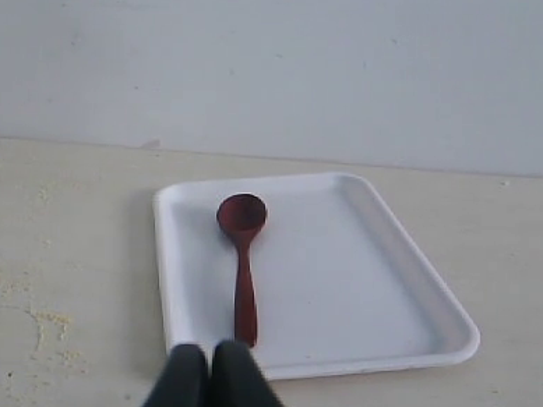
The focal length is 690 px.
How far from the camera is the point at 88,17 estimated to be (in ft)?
2.138

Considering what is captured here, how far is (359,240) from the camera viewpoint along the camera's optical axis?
1.855 ft

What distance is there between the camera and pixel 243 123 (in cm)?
69.0

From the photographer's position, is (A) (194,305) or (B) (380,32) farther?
(B) (380,32)

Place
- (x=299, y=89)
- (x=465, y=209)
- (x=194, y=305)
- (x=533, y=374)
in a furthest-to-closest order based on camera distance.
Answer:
(x=299, y=89) → (x=465, y=209) → (x=194, y=305) → (x=533, y=374)

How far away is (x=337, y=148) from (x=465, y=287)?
226 mm

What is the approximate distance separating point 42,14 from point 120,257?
279 mm

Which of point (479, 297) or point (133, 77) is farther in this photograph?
point (133, 77)

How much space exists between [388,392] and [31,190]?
384 millimetres

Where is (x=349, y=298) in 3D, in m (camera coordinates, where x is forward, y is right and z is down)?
(0.493, 0.055, 0.068)

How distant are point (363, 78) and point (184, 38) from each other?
17.2cm

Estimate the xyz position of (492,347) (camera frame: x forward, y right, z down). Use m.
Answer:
(0.455, 0.140, 0.092)

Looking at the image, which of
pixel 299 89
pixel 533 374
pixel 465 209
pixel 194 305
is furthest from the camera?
pixel 299 89

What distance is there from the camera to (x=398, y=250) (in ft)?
1.797

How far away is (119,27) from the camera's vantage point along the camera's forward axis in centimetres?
65.3

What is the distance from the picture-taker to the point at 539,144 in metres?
0.663

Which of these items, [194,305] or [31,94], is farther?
[31,94]

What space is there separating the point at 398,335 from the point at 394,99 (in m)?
0.272

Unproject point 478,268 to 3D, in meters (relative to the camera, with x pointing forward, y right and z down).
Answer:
(0.538, 0.155, 0.049)

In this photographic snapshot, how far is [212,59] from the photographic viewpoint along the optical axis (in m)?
0.659

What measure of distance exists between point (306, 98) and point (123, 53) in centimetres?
18.4

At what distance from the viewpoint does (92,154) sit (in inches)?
27.81

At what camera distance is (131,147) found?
72.1 cm
